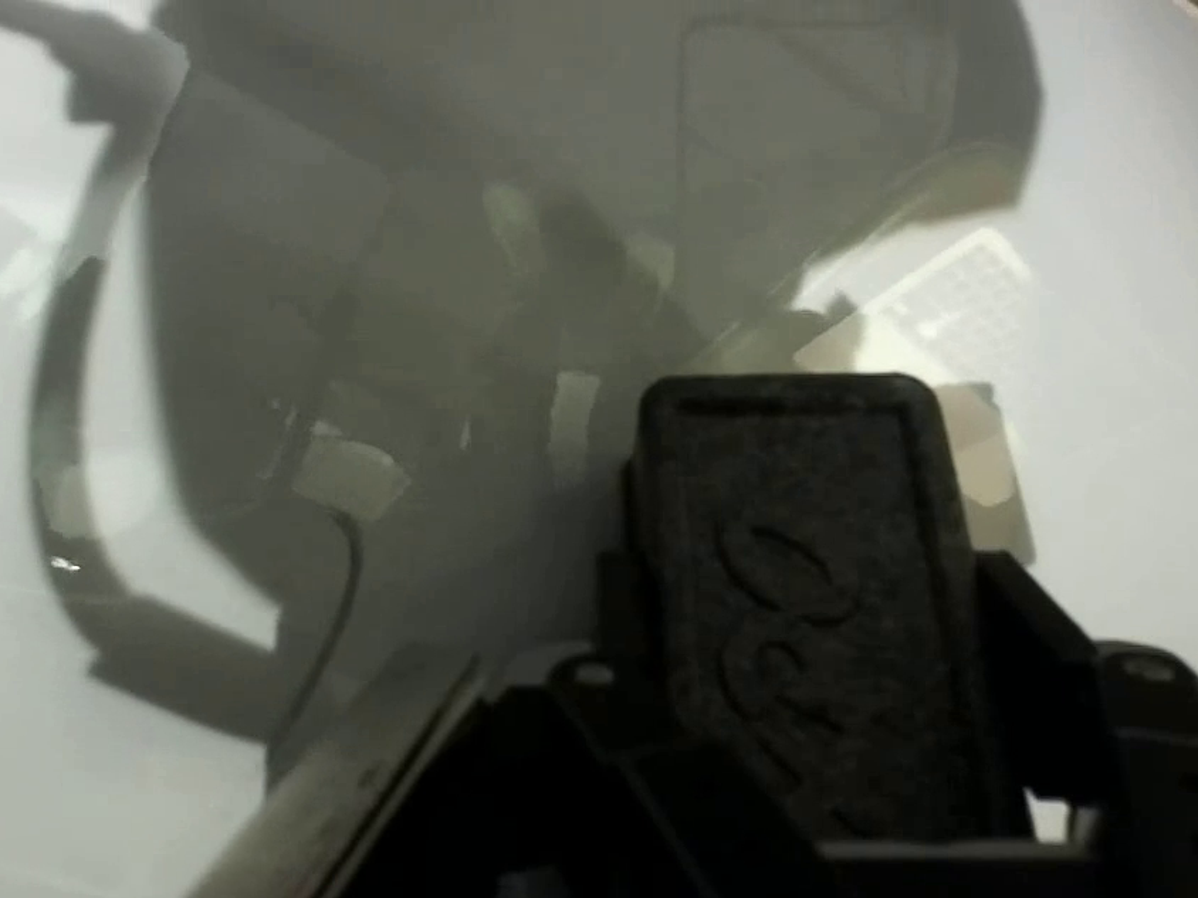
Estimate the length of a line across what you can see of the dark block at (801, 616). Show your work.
Physical size ≈ 4.8 cm
Opposite edges: (655, 644), (975, 583)
Size in pixels = √((975 − 655)² + (644 − 583)²) = 326 px
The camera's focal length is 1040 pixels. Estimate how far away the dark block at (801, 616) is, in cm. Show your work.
Distance = focal length × physical size / size in pixels = 1040 × 4.8 / 326 = 15.3 cm
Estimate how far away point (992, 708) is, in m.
0.150
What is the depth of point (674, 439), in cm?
15.8
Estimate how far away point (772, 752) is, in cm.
13.2
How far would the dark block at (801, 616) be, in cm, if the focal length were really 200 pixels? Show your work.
Distance = focal length × physical size / size in pixels = 200 × 4.8 / 326 = 2.9 cm
